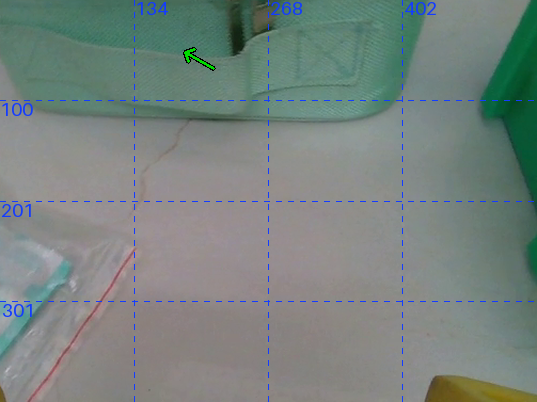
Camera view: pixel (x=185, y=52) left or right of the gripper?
left

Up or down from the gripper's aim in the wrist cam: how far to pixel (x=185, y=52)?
up by 6.8 cm

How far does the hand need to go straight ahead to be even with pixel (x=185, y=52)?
15.3 cm

